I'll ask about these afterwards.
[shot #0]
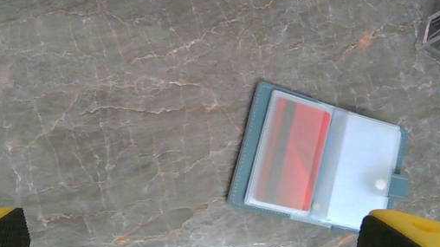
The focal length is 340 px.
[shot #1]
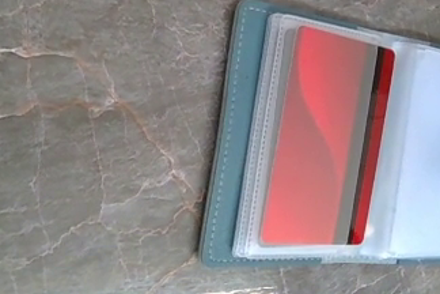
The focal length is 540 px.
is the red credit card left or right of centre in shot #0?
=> right
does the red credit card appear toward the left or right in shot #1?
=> right
